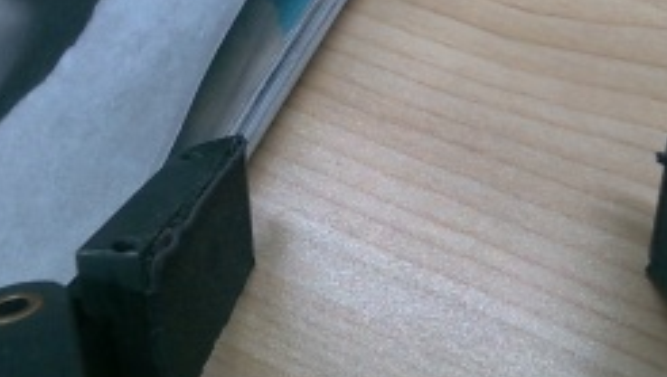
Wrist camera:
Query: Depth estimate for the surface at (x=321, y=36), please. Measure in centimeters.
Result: I'd estimate 13.1cm.
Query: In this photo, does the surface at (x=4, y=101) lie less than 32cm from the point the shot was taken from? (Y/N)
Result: Y
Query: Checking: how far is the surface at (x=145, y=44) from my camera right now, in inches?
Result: I'd say 5.2in.
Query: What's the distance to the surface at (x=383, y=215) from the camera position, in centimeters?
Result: It's 11.8cm away.
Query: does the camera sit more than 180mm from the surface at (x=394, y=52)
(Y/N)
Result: N
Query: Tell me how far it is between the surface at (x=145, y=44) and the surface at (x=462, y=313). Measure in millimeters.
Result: Best guess: 87mm.
